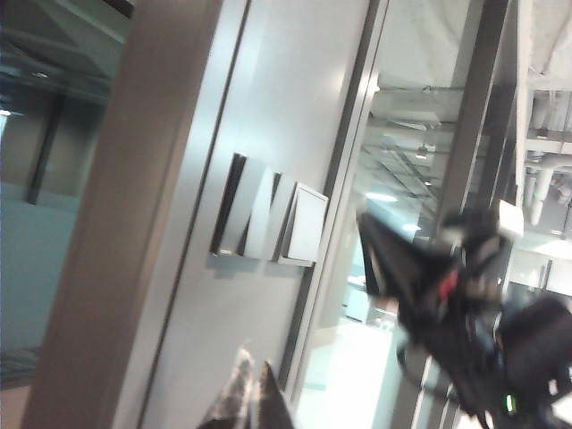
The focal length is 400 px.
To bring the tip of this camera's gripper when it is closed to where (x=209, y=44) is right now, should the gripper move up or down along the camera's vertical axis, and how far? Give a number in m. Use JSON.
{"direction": "up", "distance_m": 0.153}

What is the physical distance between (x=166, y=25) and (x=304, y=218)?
23.3 centimetres

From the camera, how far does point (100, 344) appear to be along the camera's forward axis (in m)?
0.256

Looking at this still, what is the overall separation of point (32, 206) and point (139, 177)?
2.776m

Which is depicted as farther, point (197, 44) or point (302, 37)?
point (302, 37)

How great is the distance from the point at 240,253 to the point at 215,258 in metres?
0.027

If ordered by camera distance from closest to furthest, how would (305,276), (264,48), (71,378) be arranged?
(71,378) < (264,48) < (305,276)

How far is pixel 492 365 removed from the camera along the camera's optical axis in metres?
0.316

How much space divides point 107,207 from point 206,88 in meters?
0.102

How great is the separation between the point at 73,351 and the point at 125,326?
0.035m

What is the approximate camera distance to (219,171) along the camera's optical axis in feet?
1.010

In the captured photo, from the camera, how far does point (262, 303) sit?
42.7 centimetres

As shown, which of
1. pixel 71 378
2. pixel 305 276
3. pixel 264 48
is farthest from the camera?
pixel 305 276

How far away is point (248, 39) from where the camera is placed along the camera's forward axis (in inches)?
12.35

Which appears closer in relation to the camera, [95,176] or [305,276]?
[95,176]

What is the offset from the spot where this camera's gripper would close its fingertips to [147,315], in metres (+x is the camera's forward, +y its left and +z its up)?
(0.169, 0.085, -0.027)

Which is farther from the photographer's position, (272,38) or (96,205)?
(272,38)

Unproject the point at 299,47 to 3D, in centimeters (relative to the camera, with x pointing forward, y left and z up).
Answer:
(40.7, -0.6, 16.8)

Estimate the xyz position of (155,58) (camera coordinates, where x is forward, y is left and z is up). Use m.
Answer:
(0.269, 0.091, 0.104)

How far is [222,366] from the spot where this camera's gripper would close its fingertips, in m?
0.304

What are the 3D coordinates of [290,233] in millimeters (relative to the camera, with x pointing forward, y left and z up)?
(418, 4, -19)

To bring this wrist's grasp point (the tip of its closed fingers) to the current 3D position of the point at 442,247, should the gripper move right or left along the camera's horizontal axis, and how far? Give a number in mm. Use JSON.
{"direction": "right", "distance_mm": 129}

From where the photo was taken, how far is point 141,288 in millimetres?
258

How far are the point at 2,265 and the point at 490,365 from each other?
112.65 inches

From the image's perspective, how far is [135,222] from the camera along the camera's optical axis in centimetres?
26.1

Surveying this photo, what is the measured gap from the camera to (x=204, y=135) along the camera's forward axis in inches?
11.19

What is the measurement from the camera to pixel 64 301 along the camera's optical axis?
256 millimetres
